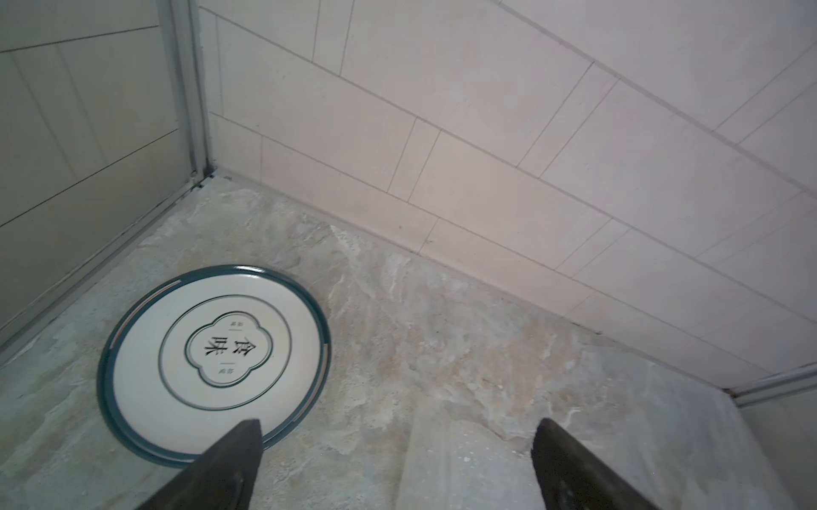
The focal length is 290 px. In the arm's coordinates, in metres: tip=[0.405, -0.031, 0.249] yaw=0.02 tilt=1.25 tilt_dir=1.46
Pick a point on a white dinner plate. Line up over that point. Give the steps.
White dinner plate: at (214, 361)
Going straight down, the gripper lands at: (307, 499)
Gap right in the image: about -0.111 m
Gap up in the image: about 0.094 m
Image right, in the arm's axes = (cos(yaw), sin(yaw)) = (cos(0.02), sin(0.02)) = (1.000, 0.020)
Image up, in the arm's axes = (-sin(yaw), cos(yaw)) = (-0.020, 1.000)
Move = gap right * image right + gap up * image up = -0.111 * (1.000, 0.020) + 0.094 * (-0.020, 1.000) = (-0.113, 0.092) m
New position = tip + move = (0.405, -0.031) + (-0.113, 0.092) = (0.292, 0.061) m
Length of the move = sqrt((-0.113)^2 + 0.092^2) = 0.146 m
Lined up before moving (within 0.02 m)? 0.146 >= 0.02, so no
